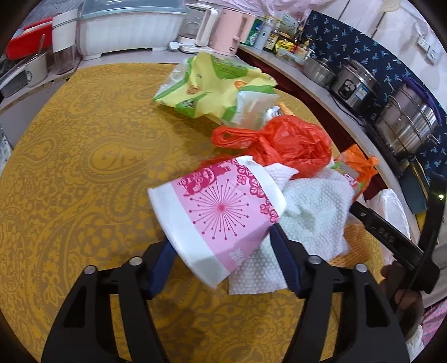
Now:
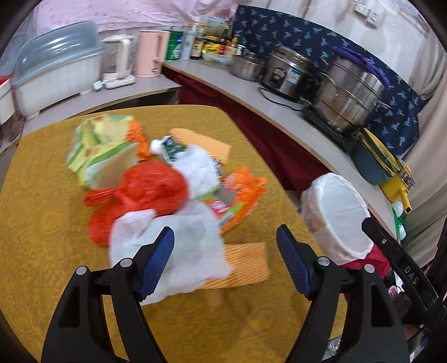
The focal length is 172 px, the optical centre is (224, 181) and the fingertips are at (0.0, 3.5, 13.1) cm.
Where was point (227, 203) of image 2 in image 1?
[354, 178]
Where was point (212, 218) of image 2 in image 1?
[350, 187]
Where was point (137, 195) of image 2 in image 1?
[285, 147]
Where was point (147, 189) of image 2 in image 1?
[304, 142]
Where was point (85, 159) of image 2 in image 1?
[188, 96]
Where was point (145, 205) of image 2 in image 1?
[288, 161]
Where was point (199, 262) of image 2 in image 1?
[337, 233]
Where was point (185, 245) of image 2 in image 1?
[329, 212]
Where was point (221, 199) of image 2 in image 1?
[347, 173]
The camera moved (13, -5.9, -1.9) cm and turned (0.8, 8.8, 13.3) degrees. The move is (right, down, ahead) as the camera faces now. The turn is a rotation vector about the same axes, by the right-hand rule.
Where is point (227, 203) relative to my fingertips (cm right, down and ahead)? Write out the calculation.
Same point in image 1: (354, 178)
Lens distortion: too large to triangulate
Depth by eye ~ 22.3 cm
Right of the camera ~ 0.5 cm
Down from the camera ~ 3.0 cm
From the fingertips = (right, down, depth) - fingertips = (0.5, 3.0, 22.3) - (0.0, 3.5, 13.1) = (0.5, -0.5, 9.2) cm
Is that point where the fingertips would close? no
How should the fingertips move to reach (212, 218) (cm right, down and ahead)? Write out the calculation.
Same point in image 1: (350, 187)
Lens distortion: too large to triangulate
Depth by eye ~ 19.6 cm
Right of the camera = (x - centre x) * depth / focal length = (212 - 224) * 19.6 / 172 = -1.4 cm
Down from the camera = (y - centre y) * depth / focal length = (218 - 181) * 19.6 / 172 = 4.2 cm
From the fingertips = (right, down, depth) - fingertips = (-1.4, 4.2, 19.6) - (0.0, 3.5, 13.1) = (-1.4, 0.7, 6.5) cm
Is that point where the fingertips would close? no
